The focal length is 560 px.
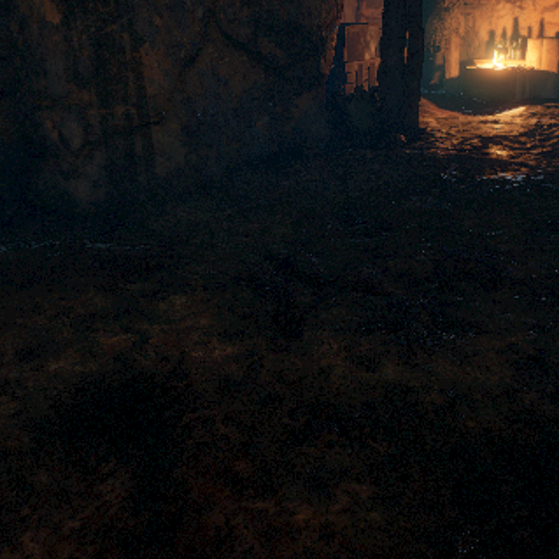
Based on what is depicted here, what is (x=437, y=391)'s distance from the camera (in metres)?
2.90

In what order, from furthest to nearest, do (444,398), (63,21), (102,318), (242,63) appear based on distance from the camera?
(242,63), (63,21), (102,318), (444,398)

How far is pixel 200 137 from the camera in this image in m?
5.85

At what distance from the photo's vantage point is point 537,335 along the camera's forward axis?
11.0 ft

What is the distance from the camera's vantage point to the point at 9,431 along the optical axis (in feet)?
8.92

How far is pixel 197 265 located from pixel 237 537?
2.24m

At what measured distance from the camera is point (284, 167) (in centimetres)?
689

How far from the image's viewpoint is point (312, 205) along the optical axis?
5.58 metres

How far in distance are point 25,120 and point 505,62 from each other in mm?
8891

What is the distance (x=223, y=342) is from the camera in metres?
3.29

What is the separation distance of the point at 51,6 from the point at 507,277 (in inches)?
177

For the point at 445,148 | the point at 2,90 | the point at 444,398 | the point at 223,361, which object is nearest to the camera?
the point at 444,398

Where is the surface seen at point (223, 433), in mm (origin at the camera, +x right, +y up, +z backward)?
(-269, -683, -2706)

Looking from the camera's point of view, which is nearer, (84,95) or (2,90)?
(84,95)

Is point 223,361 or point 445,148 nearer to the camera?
point 223,361

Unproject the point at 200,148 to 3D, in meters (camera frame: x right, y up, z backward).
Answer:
(-0.86, 1.43, -5.82)

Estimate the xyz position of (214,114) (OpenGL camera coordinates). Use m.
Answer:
(-0.76, 1.93, -6.24)

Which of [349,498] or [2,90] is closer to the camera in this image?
[349,498]

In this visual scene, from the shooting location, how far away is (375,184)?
608 centimetres

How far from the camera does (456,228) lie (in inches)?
190

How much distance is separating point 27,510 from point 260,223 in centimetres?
315

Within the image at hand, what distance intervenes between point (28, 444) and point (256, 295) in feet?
5.40

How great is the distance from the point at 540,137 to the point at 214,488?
7.03m
